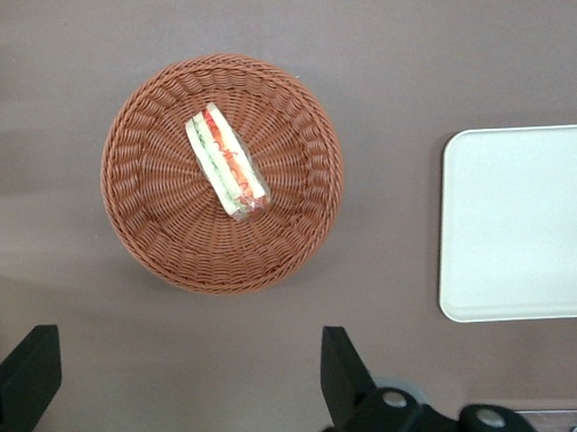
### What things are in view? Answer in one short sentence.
A wrapped sandwich in a round brown wicker basket, a white tray and black gripper fingers are on or above a grey surface.

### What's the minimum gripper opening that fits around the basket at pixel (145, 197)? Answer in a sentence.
For the basket at pixel (145, 197), the width is 29.2 cm.

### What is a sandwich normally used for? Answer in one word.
Eating

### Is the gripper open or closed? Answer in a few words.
It is open.

